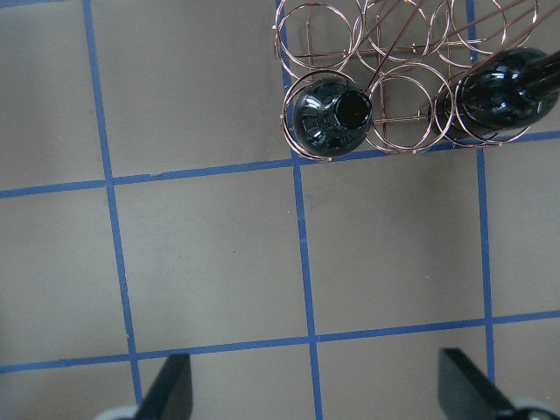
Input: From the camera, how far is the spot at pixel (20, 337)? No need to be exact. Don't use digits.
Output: Fifty-five centimetres
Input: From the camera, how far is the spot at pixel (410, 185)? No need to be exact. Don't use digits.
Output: Fifty-three centimetres
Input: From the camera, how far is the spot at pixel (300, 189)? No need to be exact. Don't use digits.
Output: Fifty-three centimetres
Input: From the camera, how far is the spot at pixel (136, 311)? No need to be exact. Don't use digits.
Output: Fifty-five centimetres
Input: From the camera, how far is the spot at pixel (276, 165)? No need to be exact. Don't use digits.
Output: Fifty-three centimetres
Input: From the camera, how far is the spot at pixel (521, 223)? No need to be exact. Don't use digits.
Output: Fifty-three centimetres
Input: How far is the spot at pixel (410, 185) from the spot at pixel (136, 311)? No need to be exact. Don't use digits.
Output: Forty centimetres
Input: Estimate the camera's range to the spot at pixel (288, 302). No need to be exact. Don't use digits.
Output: Fifty-four centimetres
